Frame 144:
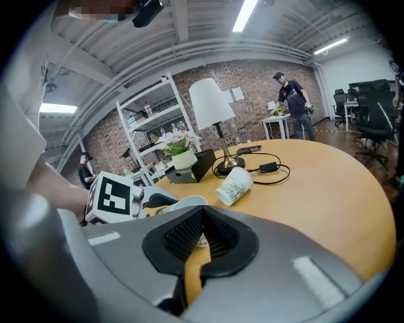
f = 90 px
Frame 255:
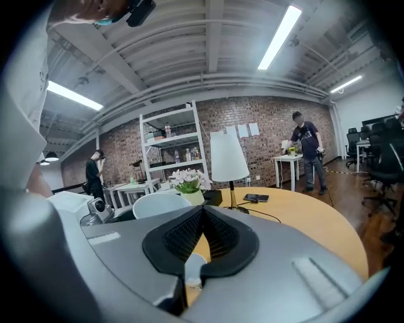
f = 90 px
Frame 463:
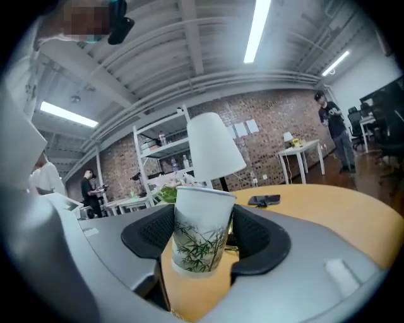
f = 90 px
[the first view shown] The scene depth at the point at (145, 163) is 195 cm.
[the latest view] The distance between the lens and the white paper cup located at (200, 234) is 7 cm.
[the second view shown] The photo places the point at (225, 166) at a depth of 33 cm.
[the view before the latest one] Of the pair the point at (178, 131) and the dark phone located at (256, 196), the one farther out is the point at (178, 131).
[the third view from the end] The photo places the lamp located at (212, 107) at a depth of 30 cm.
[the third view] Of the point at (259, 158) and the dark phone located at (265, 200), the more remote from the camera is the point at (259, 158).
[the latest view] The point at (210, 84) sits 170 cm from the camera.
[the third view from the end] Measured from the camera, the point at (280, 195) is 19 cm away.
